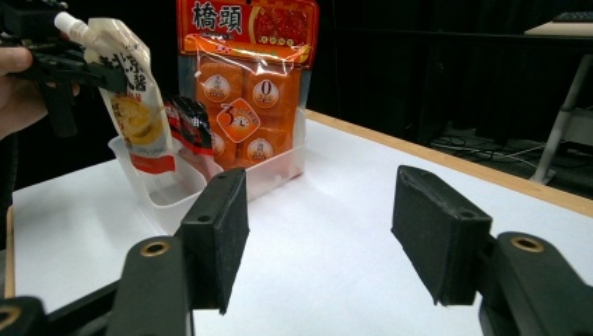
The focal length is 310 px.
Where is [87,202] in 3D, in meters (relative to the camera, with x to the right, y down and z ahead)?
(-0.295, 0.049, 0.427)

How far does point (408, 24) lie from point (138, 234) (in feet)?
4.98

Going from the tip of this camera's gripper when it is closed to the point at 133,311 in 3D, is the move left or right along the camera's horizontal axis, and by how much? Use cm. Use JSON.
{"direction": "left", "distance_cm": 3.5}

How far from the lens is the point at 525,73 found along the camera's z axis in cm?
169.9

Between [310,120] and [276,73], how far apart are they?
28.5 centimetres

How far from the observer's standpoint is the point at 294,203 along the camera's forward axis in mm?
394

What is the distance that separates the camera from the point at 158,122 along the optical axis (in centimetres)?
32.0

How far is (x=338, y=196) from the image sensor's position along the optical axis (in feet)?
1.32

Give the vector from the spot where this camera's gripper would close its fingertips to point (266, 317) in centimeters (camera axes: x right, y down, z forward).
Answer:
(-3.4, 12.0, 14.5)

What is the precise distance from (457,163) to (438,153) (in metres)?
0.04

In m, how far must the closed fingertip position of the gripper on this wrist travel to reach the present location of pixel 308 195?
0.30

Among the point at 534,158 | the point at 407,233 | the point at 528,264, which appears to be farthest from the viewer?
the point at 534,158

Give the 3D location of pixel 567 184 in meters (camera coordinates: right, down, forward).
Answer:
(1.350, 0.080, 1.503)

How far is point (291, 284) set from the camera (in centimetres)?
28.4

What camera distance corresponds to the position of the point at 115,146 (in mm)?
378

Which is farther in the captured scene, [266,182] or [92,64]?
[266,182]

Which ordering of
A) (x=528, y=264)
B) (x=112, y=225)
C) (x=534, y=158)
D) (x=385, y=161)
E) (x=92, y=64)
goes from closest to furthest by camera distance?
(x=528, y=264), (x=92, y=64), (x=112, y=225), (x=385, y=161), (x=534, y=158)

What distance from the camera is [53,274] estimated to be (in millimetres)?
315

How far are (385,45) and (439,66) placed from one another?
0.29 metres

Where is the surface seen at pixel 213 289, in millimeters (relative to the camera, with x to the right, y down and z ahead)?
(-20, 29, 73)

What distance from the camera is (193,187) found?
39.6cm

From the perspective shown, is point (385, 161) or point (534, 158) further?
point (534, 158)

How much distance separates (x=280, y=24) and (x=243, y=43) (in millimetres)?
55

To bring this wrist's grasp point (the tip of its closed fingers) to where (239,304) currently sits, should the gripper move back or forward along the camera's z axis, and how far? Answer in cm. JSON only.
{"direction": "forward", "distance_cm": 15.7}

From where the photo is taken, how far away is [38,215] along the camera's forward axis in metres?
0.41

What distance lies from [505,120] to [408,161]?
1.79m

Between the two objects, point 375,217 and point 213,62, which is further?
point 213,62
